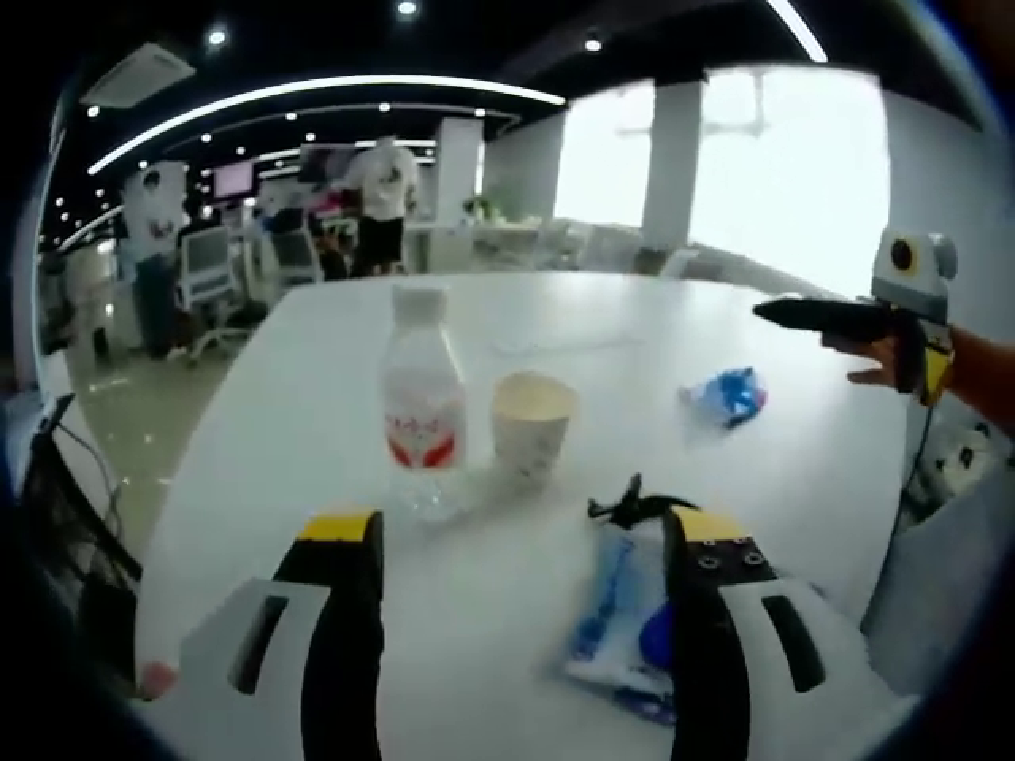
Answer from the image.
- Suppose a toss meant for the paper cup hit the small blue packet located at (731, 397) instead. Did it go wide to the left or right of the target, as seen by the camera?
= right
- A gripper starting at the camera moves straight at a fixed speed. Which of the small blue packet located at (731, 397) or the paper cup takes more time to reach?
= the small blue packet
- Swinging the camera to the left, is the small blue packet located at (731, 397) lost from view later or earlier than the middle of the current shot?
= earlier
